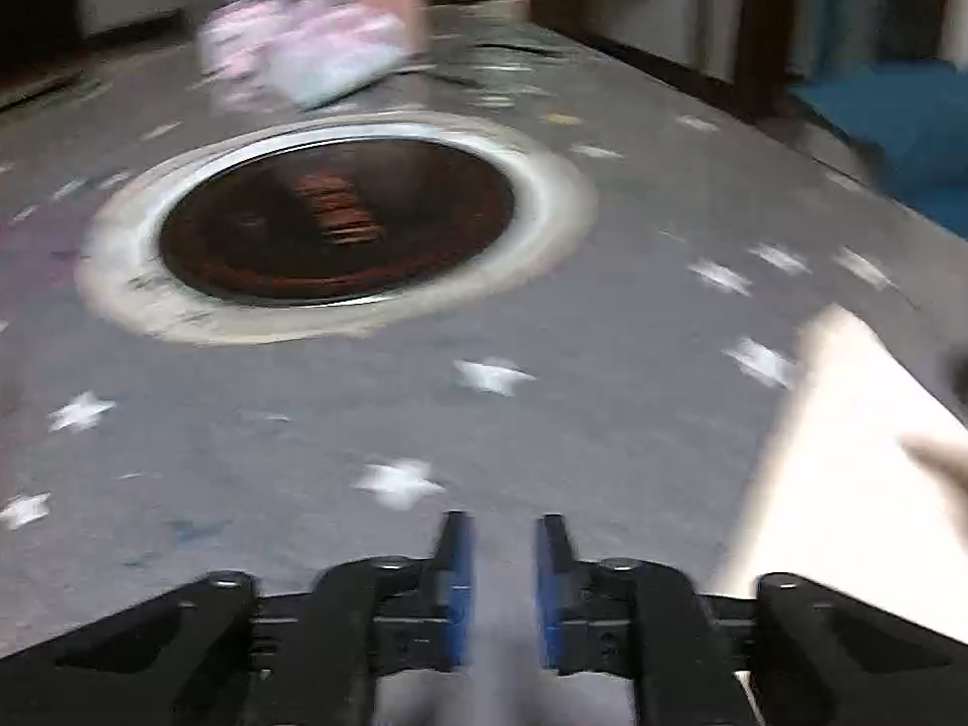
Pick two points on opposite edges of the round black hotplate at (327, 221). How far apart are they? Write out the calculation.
True span ≈ 22.3 cm
Opposite edges: (160, 248), (514, 193)
Span in pixels = √((514 - 160)² + (248 - 193)²) = 358 px
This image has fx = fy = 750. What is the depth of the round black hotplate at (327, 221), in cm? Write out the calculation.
Distance = focal length · true span / span in pixels = 750 · 22.3 / 358 = 46.7 cm
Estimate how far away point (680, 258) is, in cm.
39.3
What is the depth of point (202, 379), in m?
0.31
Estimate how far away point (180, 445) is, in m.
0.28
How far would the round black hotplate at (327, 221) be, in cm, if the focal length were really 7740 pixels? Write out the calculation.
Distance = focal length · true span / span in pixels = 7740 · 22.3 / 358 = 482.1 cm
